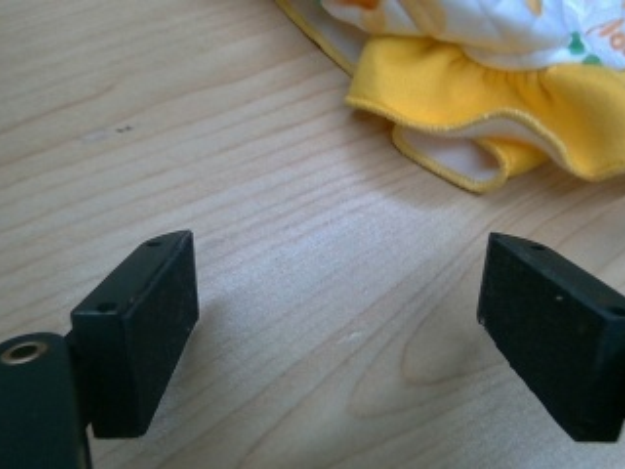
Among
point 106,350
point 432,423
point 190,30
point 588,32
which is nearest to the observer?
point 106,350

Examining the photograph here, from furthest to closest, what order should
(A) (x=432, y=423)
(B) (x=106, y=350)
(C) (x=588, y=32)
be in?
(C) (x=588, y=32) > (A) (x=432, y=423) > (B) (x=106, y=350)

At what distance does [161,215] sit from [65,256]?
2.8 centimetres

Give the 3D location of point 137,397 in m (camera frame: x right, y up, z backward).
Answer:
(-0.027, -0.026, -0.065)

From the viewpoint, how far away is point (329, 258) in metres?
0.118

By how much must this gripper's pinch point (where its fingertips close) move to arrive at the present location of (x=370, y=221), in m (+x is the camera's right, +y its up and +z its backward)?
(0.011, 0.011, -0.010)

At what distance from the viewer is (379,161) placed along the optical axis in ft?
0.441

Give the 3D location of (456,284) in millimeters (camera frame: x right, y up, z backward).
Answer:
(39, -14, -116)

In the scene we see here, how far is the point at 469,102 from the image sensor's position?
126mm

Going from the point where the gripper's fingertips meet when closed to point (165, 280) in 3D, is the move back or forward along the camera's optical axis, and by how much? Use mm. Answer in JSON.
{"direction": "back", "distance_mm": 38}

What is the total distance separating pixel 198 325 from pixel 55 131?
0.082m

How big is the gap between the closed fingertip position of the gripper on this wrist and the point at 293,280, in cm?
1.2

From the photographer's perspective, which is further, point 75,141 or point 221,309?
point 75,141

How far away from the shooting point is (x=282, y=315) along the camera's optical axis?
10.9 cm

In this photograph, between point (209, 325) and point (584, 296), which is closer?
point (584, 296)

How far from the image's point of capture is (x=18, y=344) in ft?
0.203

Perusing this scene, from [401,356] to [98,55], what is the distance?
0.477ft

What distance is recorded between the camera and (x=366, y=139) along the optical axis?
0.138 metres

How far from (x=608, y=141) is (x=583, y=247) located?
0.031 m

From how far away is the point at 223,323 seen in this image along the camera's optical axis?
4.23 inches

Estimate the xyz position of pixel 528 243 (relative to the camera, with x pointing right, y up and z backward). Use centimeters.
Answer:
(4.4, -0.2, -8.9)

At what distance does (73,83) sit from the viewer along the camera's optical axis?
0.144 m

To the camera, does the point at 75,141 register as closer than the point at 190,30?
Yes

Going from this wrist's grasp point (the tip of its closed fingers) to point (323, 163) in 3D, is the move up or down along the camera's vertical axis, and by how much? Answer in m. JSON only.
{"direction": "up", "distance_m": 0.030}

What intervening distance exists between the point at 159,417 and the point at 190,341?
0.061ft

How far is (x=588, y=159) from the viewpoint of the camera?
112mm

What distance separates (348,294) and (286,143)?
0.053 m
